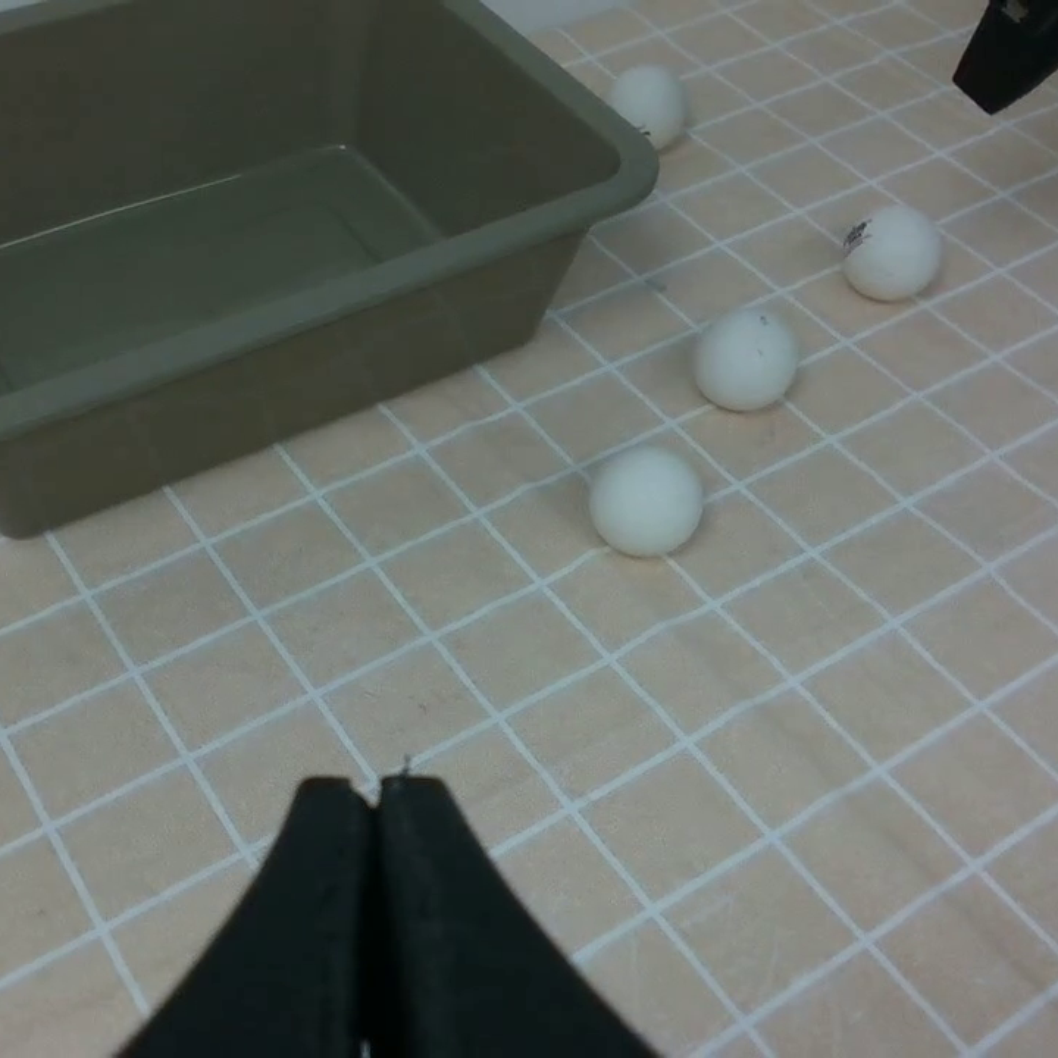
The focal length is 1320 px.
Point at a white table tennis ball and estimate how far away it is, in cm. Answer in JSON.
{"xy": [889, 266], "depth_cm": 59.5}
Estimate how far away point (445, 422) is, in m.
0.546
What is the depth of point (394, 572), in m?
0.492
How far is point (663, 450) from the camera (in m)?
0.490
